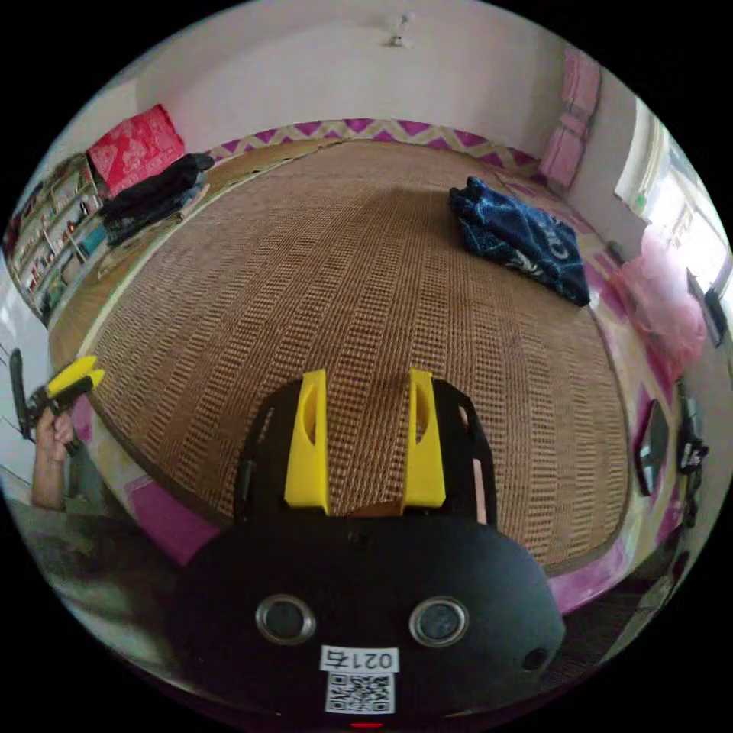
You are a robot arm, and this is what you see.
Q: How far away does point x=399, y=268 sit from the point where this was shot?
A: 0.188 m
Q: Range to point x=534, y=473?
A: 0.110 m
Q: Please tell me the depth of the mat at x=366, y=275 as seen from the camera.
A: 0.183 m
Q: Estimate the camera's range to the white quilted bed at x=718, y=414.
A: Not in the image
